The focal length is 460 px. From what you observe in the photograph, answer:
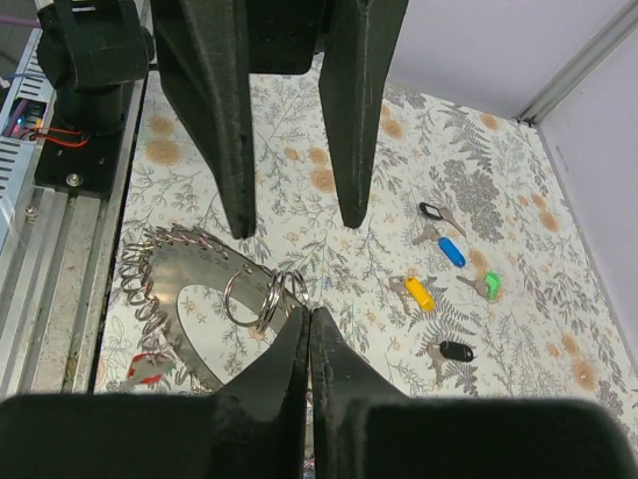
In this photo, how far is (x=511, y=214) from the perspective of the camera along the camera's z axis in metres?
0.72

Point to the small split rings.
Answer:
[264, 295]

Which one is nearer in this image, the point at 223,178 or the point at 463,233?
the point at 223,178

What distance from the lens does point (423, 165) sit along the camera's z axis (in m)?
0.70

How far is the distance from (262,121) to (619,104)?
1.999 ft

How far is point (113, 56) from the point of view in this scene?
39.8 centimetres

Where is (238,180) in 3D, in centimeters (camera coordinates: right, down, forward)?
(-2.3, -1.7, 13.2)

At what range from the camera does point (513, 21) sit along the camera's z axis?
2.537 feet

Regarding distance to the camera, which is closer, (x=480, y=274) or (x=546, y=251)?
(x=480, y=274)

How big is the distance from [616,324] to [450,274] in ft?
0.99

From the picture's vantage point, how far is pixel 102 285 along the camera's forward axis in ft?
1.37

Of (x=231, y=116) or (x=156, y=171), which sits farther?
(x=156, y=171)

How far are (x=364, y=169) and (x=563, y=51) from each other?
2.838ft

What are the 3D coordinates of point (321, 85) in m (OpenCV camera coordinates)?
(0.001, -0.058, 0.173)

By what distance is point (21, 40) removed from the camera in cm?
53.1

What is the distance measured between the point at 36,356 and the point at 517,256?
0.61 m

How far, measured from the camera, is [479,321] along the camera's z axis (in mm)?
576

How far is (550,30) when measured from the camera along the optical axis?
793 millimetres
